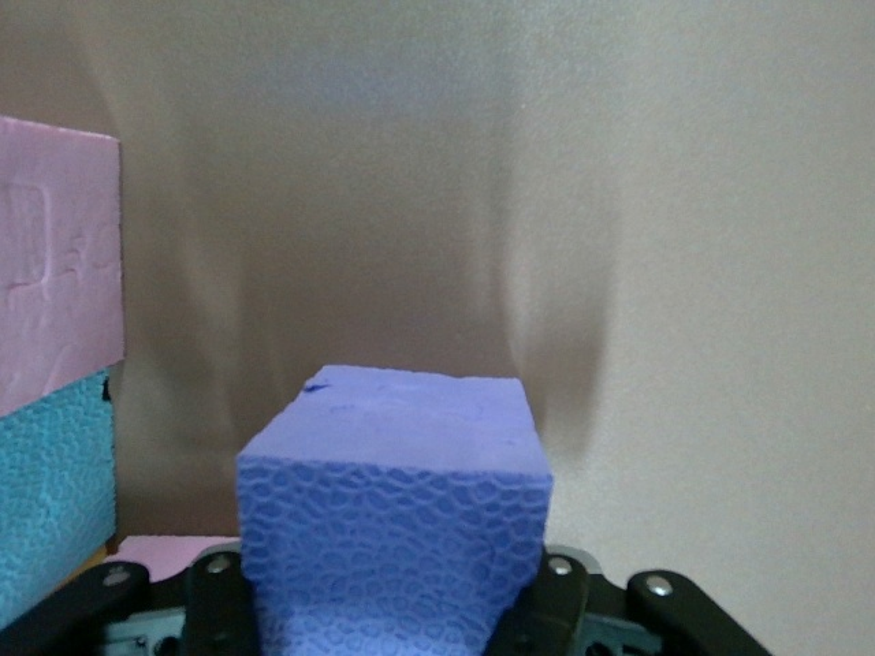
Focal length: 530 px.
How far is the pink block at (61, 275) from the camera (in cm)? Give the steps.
Physical span ~ 6.2 cm
Endpoints: (61, 129), (61, 387)
Apparent span = 387 - 129 = 258 px
Distance from the camera = focal length * physical span / apparent span = 530 * 6.2 / 258 = 12.7 cm
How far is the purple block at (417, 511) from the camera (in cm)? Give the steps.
Physical span ~ 5.7 cm
Endpoints: (239, 511), (546, 511)
Apparent span = 546 - 239 = 307 px
Distance from the camera = focal length * physical span / apparent span = 530 * 5.7 / 307 = 9.8 cm
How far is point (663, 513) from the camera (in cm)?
16.5
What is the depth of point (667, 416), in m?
0.157
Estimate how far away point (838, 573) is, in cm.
16.8
